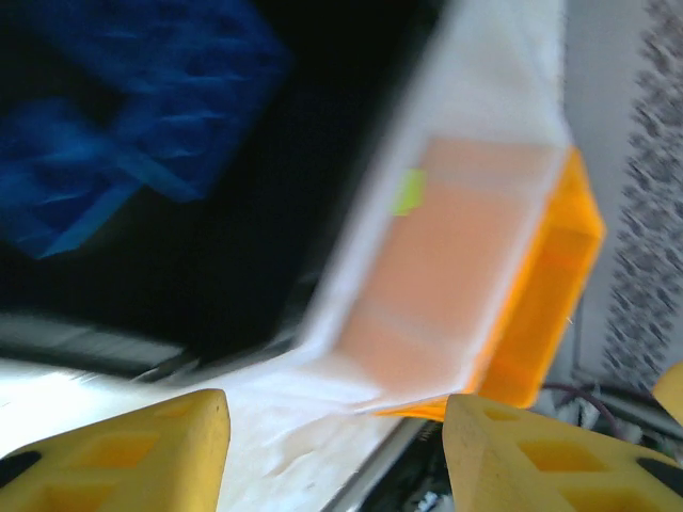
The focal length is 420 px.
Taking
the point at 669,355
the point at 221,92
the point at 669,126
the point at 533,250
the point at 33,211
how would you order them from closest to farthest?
the point at 33,211 < the point at 221,92 < the point at 533,250 < the point at 669,126 < the point at 669,355

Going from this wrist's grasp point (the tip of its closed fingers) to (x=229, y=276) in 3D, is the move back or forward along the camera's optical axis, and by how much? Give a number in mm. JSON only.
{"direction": "forward", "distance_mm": 45}

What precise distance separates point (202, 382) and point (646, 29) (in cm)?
45.0

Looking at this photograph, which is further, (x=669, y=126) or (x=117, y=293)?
(x=669, y=126)

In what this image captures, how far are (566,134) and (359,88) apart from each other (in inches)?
5.32

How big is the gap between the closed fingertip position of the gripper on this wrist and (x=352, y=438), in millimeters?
224

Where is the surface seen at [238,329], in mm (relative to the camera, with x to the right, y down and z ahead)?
(-29, 21, 129)

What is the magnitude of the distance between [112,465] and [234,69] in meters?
0.122

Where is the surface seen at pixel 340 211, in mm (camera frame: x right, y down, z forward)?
(2, -14, 121)

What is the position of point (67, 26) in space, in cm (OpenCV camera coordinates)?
(-7.1, -6.2, 11.0)

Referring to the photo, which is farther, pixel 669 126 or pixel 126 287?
pixel 669 126

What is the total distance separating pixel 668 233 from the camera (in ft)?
1.457

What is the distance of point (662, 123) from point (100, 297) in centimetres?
48.1

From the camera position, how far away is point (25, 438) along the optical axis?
0.502ft

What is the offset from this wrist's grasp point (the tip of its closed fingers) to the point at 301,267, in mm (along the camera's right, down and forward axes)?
(-10, -32, 30)

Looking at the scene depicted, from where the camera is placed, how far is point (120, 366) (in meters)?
0.130

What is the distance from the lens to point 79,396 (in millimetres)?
162

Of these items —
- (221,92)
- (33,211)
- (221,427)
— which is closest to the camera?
(221,427)

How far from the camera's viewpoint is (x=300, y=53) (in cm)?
15.5

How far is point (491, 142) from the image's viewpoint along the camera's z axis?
23.3 centimetres

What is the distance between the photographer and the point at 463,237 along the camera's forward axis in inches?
9.26

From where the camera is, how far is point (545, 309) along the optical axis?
0.305 metres

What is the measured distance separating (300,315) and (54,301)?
6.9 centimetres

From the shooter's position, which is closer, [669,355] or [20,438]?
[20,438]

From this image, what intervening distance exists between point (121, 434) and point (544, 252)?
315 mm

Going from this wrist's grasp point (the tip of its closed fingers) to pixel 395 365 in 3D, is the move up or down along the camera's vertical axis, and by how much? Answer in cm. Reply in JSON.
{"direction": "down", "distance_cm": 2.2}

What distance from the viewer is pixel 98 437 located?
0.070m
